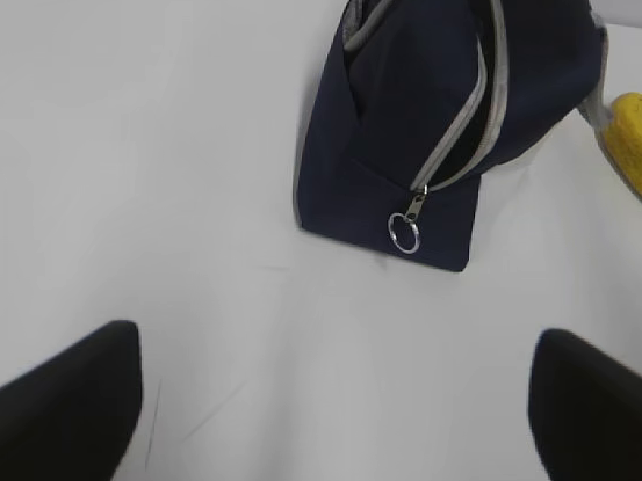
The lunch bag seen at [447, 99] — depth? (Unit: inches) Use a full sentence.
From the look of it, the lunch bag seen at [447, 99] is 12.8 in from the camera.

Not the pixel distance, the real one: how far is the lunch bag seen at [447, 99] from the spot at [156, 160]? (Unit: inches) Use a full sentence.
A straight line from the lunch bag seen at [447, 99] to the spot at [156, 160] would be 9.8 in long.

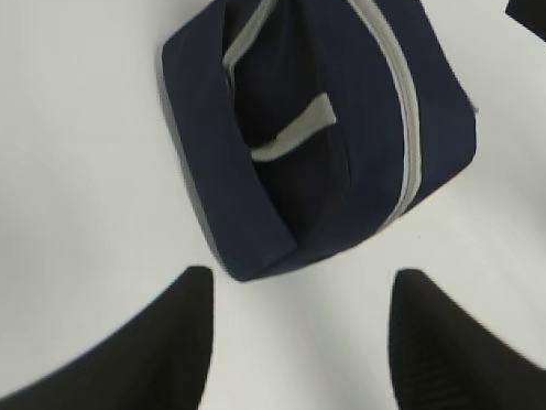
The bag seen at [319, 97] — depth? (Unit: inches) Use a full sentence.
From the look of it, the bag seen at [319, 97] is 12.9 in from the camera.

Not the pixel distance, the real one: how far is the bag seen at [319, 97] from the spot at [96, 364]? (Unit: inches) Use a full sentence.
A straight line from the bag seen at [319, 97] to the spot at [96, 364] would be 10.6 in long.

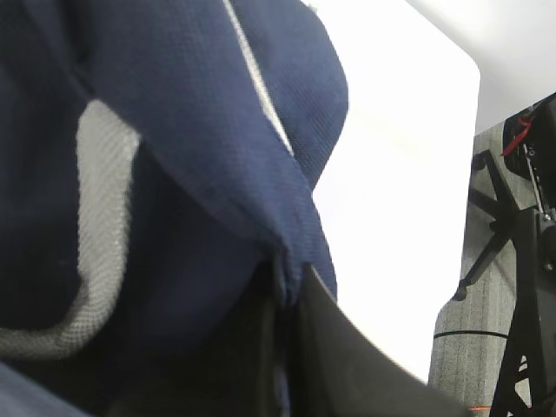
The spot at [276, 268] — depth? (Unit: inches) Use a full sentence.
From the look of it, the spot at [276, 268] is 4.1 in from the camera.

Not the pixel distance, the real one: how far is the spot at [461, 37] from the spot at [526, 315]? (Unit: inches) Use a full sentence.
A straight line from the spot at [461, 37] to the spot at [526, 315] would be 17.3 in long.

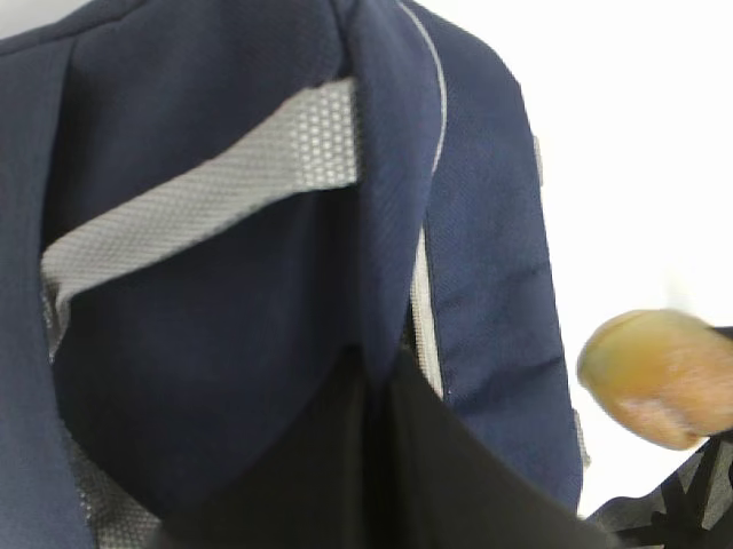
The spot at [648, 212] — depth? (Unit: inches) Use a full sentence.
From the look of it, the spot at [648, 212] is 21.3 in from the camera.

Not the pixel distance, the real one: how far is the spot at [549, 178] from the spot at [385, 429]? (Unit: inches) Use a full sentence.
A straight line from the spot at [549, 178] to the spot at [385, 429] would be 16.3 in long.

